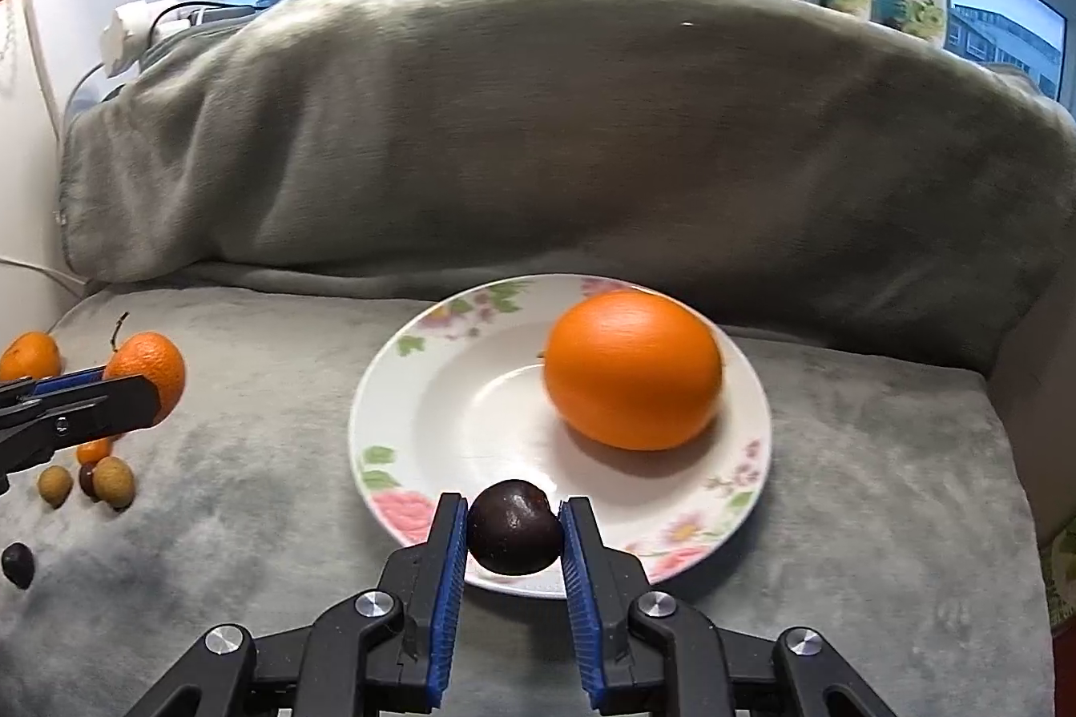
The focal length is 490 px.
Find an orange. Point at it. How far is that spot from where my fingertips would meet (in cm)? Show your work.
Where the fingertips would meet: at (511, 522), depth ≈ 12.9 cm
Orange: at (633, 368), depth ≈ 17.9 cm
Forward = object depth - fingertip depth = 17.9 - 12.9 = 5.0 cm
Right of the fingertips ≈ 4.5 cm
Down from the fingertips ≈ -4.3 cm
Total distance = √(forward² + right² + down²) = √(5.0² + 4.5² + (-4.3)²) = 8.0 cm
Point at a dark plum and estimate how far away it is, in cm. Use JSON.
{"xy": [514, 539], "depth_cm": 11.0}
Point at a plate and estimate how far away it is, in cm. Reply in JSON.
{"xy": [425, 441], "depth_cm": 21.6}
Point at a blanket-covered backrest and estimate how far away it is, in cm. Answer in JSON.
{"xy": [545, 144], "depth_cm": 23.2}
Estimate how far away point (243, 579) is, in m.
0.182
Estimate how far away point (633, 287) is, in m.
0.252
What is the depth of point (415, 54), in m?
0.206
